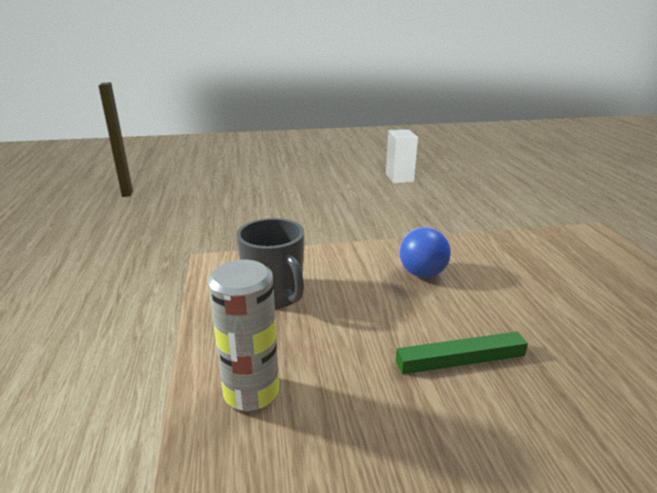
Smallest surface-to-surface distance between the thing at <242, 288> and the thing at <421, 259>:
237 mm
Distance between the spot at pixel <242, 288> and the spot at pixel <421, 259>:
295 mm
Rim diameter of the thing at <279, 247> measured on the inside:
71 mm
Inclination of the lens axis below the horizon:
28 degrees
